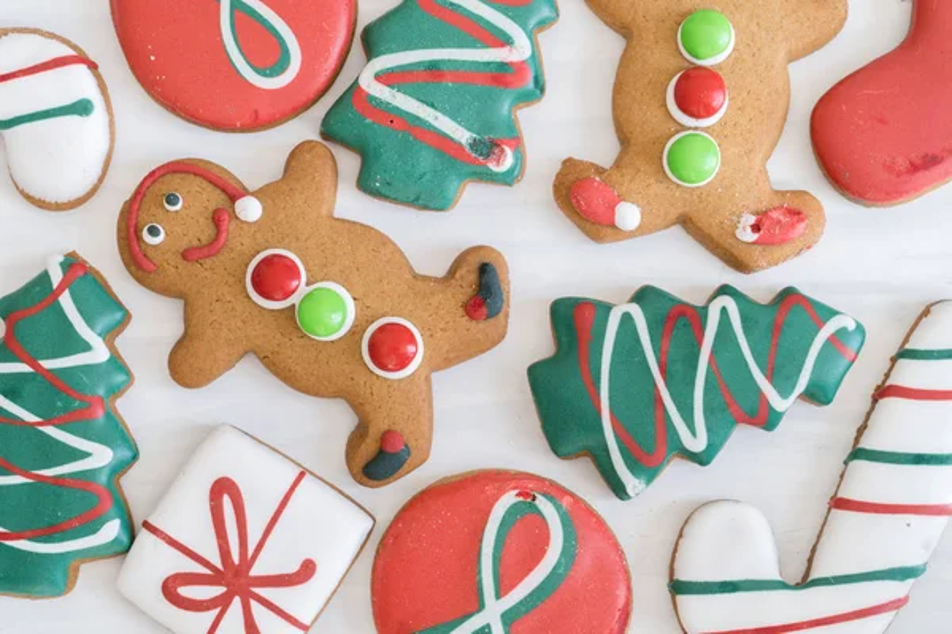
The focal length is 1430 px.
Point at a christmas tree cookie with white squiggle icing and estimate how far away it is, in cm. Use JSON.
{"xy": [681, 374], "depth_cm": 37.7}
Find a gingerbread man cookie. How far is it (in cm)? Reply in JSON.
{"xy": [310, 297], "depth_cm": 36.8}
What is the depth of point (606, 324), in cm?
37.8
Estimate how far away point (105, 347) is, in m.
0.37
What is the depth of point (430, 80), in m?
0.38
